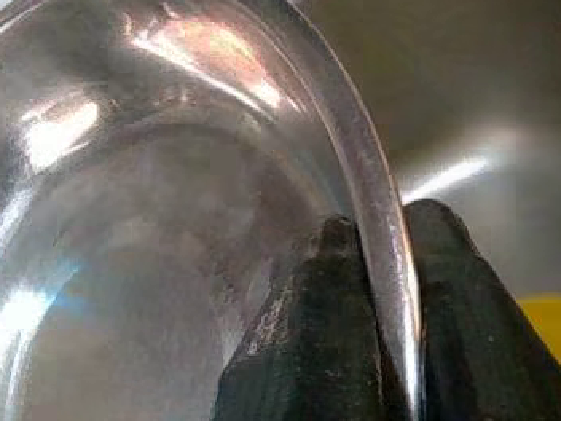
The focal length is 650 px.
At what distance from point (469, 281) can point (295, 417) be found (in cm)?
2.5

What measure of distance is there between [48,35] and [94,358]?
0.08 m

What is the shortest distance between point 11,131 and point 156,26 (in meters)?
0.06

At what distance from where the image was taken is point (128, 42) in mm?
145

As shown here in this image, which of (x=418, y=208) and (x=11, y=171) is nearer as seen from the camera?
(x=418, y=208)

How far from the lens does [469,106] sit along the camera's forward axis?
313 millimetres

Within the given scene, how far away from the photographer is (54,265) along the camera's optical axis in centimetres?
17.3

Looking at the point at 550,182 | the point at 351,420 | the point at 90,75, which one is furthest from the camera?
the point at 550,182

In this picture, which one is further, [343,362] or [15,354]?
[15,354]

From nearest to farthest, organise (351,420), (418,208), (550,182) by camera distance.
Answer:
(351,420) → (418,208) → (550,182)

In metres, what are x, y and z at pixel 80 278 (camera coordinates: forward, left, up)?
(0.166, 0.051, -0.017)

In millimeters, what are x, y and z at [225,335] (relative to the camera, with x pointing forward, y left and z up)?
(129, 11, -25)

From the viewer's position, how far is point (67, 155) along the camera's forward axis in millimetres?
173

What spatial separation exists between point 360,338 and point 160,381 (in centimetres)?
8.1

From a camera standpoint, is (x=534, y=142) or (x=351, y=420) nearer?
(x=351, y=420)

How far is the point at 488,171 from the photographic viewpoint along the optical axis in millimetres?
327

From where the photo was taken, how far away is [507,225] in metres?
0.31

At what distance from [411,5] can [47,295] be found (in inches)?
7.71

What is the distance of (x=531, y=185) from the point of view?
0.31 metres

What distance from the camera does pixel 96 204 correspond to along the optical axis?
168mm

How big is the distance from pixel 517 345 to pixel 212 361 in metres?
0.08

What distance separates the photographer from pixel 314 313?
6.8 centimetres

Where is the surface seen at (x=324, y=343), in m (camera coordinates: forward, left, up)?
(0.064, -0.004, -0.013)
